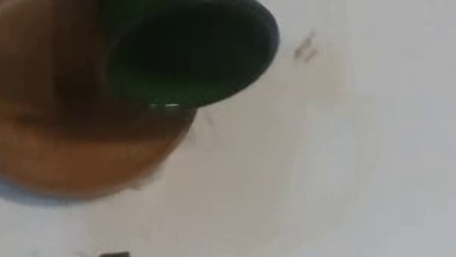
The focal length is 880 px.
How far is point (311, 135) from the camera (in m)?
0.527
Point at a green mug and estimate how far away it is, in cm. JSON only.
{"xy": [189, 35], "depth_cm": 44.4}
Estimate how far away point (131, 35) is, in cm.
42.4
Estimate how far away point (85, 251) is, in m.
0.483
